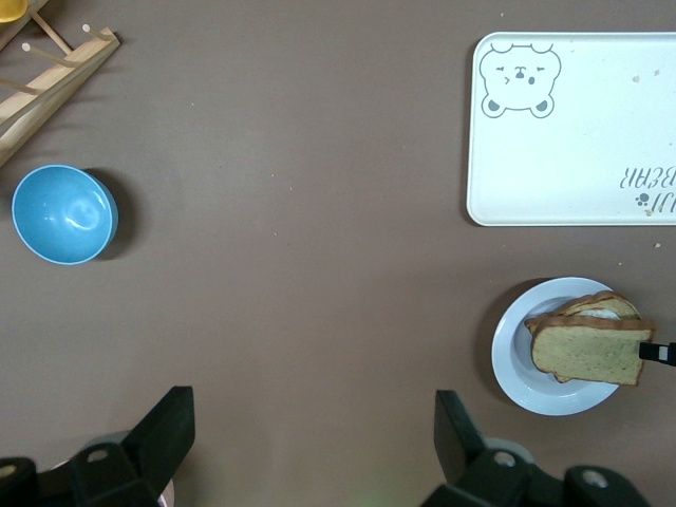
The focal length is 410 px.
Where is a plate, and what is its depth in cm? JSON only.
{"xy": [518, 354], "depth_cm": 62.8}
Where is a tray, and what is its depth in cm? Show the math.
Position in the image: (576, 127)
Opposite edges: (570, 33), (570, 225)
Apparent size = 225 - 33 = 192 px
Real size: about 27.0 cm
Depth = focal length * real size / apparent size = 410 * 27.0 / 192 = 57.7 cm
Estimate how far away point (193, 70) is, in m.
0.566
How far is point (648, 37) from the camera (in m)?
0.568
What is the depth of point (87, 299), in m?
0.617
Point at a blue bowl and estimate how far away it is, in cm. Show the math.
Position in the image: (63, 213)
Opposite edges: (32, 249), (94, 178)
Apparent size = sqrt((94 - 32)^2 + (249 - 178)^2) = 94 px
Real size: about 13.4 cm
Depth = focal length * real size / apparent size = 410 * 13.4 / 94 = 58.4 cm
